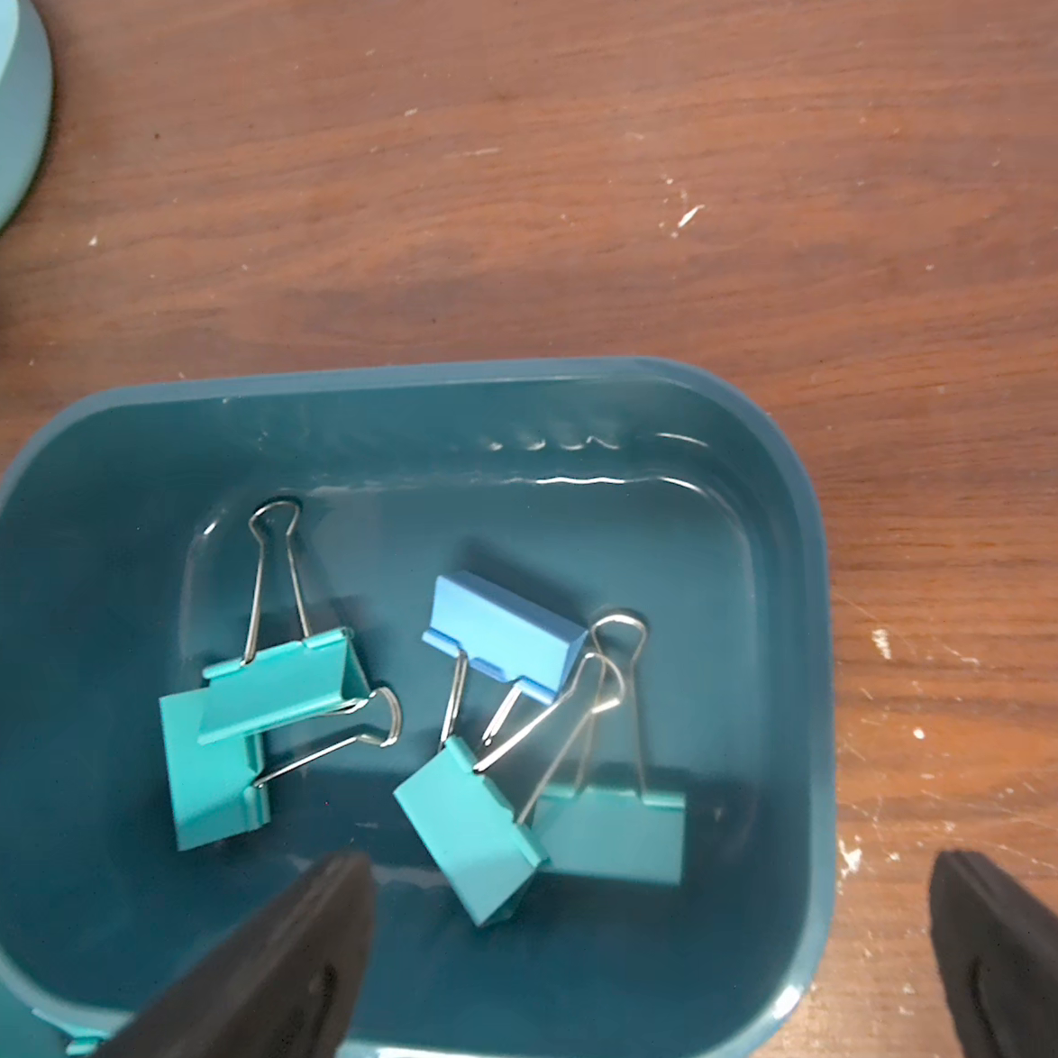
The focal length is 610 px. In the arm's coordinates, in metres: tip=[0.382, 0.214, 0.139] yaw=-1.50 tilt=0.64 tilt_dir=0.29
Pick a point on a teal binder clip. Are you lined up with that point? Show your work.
Teal binder clip: pixel (606, 831)
Where the gripper would land if it went straight down: (678, 758)
Gap right in the picture ≈ -0.024 m
Gap up in the picture ≈ -0.023 m
Picture right, in the arm's axes = (cos(yaw), sin(yaw)) = (cos(-1.50), sin(-1.50)) = (0.071, -0.997)
Picture up, in the arm's axes = (-sin(yaw), cos(yaw)) = (0.997, 0.071)
Move = gap right × picture right + gap up × picture up = -0.024 × (0.071, -0.997) + (-0.023) × (0.997, 0.071) = (-0.025, 0.022) m
Goal = tip + move = (0.382, 0.214) + (-0.025, 0.022) = (0.357, 0.236) m
Distance to move = √((-0.025)² + 0.022²) = 0.033 m
Lined up (within 0.02 m)? 0.033 ≥ 0.02, so no
